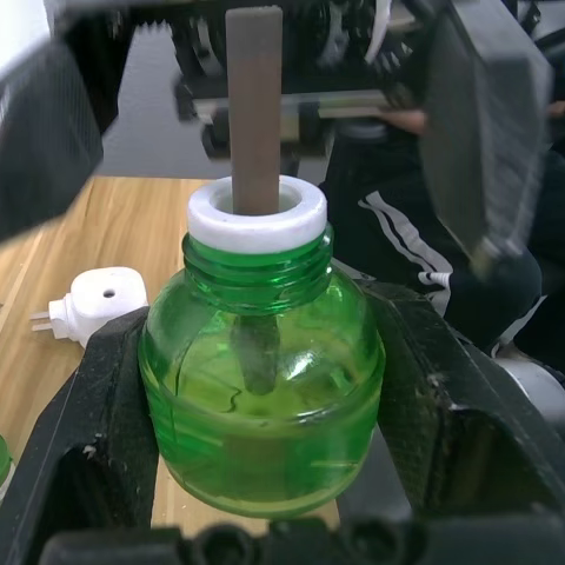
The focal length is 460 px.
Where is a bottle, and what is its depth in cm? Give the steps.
Pixel: (261, 350)
Opposite edges: (141, 374), (373, 320)
Size in the image = √((373 − 141)² + (374 − 320)²) = 238 px
Physical size ≈ 3.9 cm
Depth = focal length × physical size ÷ size in the image = 460 × 3.9 ÷ 238 = 7.5 cm
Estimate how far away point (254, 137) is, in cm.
6.7
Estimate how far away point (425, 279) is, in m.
0.758
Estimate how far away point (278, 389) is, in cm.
7.0
